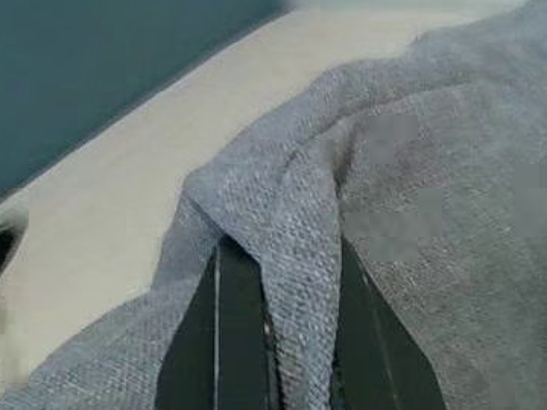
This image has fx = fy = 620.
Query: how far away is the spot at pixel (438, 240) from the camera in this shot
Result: approximately 11.9 centimetres
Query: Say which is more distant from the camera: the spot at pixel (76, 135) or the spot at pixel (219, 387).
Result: the spot at pixel (76, 135)
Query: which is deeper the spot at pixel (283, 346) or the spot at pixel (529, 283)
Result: the spot at pixel (529, 283)
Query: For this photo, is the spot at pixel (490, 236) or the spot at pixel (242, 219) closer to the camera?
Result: the spot at pixel (242, 219)
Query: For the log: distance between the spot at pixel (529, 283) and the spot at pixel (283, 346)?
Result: approximately 6.3 centimetres
